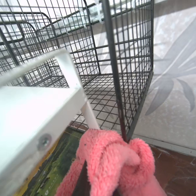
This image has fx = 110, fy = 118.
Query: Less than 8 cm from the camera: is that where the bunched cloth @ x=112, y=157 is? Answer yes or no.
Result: Yes
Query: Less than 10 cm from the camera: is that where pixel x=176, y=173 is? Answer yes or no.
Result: No
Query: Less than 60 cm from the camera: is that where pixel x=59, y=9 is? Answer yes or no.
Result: Yes
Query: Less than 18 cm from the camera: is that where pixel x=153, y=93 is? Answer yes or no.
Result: No
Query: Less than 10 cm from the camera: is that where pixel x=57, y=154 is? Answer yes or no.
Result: No
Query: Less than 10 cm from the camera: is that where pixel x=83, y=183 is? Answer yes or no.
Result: Yes
